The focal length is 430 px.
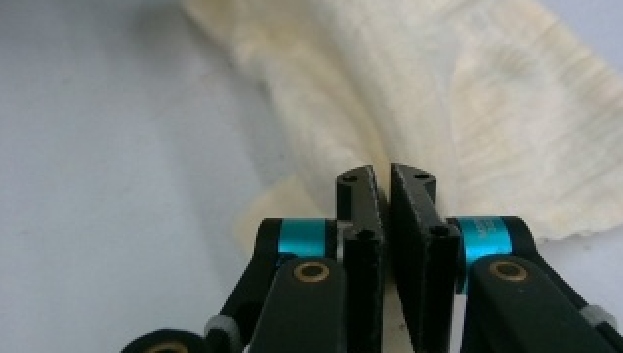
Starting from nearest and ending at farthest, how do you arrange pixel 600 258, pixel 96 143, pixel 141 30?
pixel 600 258 < pixel 96 143 < pixel 141 30

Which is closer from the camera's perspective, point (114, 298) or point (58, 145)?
point (114, 298)

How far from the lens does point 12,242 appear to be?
18.2 centimetres

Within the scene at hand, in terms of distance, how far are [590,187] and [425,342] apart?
122 millimetres

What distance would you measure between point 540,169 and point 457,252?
11.0 cm

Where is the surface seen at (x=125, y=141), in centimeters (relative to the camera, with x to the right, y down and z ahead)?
(-8.5, -1.6, 20.4)

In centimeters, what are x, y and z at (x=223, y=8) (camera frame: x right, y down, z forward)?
(-4.5, -8.6, 22.5)

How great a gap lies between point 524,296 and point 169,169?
0.532 feet

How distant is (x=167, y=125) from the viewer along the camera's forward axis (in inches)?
8.12

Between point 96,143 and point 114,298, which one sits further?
point 96,143

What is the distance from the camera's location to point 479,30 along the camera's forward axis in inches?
7.88

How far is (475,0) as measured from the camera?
211mm

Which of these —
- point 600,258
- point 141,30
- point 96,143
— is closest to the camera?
point 600,258

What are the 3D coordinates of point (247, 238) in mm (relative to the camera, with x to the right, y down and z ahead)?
(-25, 25, 170)

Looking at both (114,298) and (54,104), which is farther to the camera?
(54,104)

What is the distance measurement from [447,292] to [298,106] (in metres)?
0.120

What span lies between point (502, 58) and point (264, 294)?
0.169 meters

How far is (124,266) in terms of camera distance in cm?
17.0

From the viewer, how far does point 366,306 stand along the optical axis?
79mm

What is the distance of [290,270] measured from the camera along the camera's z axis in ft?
0.231

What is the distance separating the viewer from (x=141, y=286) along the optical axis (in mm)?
165

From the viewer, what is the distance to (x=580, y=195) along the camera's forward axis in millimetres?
160

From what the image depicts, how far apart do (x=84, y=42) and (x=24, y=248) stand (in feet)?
0.404
